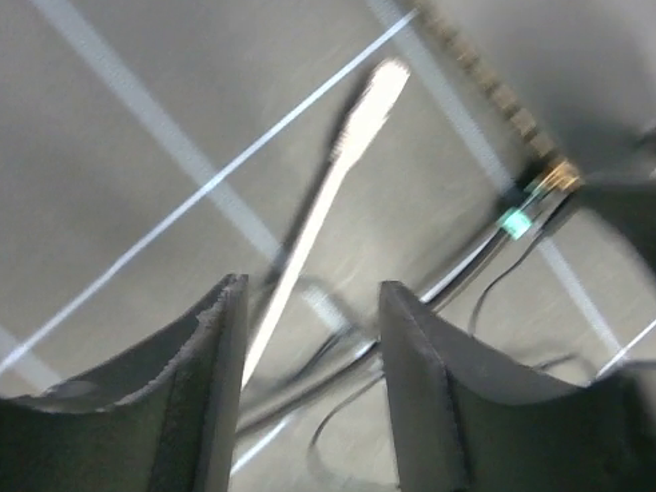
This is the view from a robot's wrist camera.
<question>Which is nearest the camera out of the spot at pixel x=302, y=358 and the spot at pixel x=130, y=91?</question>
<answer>The spot at pixel x=130, y=91.</answer>
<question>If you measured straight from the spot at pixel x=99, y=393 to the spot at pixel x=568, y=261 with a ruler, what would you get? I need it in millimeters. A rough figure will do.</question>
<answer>255 mm.</answer>
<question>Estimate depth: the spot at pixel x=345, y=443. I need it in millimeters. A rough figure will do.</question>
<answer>266 mm.</answer>
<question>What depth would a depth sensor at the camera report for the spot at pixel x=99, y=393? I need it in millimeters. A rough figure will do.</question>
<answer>70 mm.</answer>
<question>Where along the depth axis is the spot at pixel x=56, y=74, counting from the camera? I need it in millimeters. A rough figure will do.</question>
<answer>198 mm.</answer>
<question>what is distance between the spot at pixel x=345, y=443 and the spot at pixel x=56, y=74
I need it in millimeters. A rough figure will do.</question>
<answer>211 mm.</answer>
